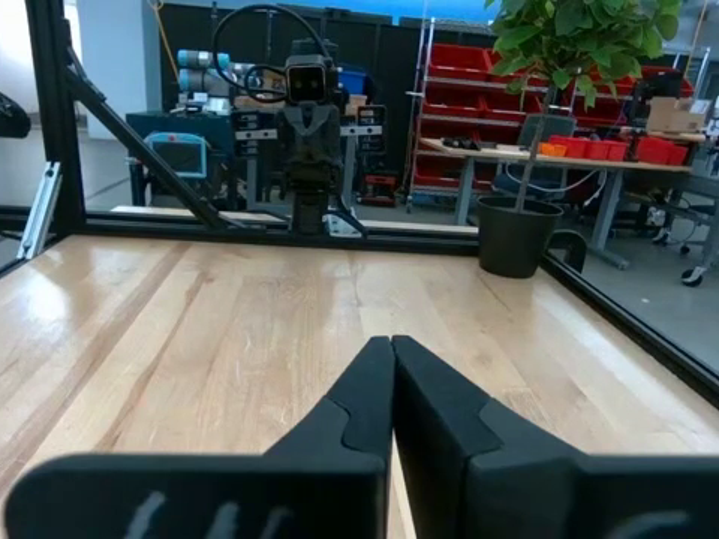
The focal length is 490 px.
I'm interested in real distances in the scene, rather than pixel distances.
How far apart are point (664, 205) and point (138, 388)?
3957 millimetres

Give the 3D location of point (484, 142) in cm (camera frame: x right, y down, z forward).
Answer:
(91.6, -93.1, 360.3)

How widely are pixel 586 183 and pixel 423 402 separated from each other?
4.092m

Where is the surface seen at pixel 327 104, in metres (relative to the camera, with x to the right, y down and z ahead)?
(-0.037, -0.187, 0.547)

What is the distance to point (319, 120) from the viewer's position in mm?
539

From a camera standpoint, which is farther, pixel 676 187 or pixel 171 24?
pixel 171 24

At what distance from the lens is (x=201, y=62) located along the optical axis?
2599 millimetres

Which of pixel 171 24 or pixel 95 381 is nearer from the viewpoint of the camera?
pixel 95 381

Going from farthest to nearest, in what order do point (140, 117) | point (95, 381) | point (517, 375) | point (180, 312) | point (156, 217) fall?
point (140, 117), point (156, 217), point (180, 312), point (517, 375), point (95, 381)

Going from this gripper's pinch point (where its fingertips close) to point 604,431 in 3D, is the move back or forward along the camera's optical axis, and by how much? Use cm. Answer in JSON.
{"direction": "forward", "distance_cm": 27.4}

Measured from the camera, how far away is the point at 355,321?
524mm

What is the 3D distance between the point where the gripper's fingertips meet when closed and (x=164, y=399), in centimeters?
31.1

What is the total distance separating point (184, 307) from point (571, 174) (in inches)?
147.86

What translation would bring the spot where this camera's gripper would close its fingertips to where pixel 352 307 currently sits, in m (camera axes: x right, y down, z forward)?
(-0.015, 0.025, 0.447)

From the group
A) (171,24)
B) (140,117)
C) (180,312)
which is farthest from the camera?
(171,24)

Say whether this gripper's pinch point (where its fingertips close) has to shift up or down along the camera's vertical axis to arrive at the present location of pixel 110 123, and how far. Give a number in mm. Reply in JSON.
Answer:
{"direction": "up", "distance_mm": 225}

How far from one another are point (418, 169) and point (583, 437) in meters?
3.611

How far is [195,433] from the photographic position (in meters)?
0.333

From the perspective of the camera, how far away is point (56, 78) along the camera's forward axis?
635mm

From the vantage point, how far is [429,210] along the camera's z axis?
3.868 metres

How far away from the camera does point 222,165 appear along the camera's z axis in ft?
8.929

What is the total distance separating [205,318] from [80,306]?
13.6 centimetres

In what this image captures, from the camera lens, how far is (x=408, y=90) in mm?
3847

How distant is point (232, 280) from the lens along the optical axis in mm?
595

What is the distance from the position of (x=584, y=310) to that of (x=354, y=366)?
58.9 centimetres

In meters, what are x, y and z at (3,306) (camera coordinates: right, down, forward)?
(-0.369, 0.038, 0.481)

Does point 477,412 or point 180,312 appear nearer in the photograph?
point 477,412
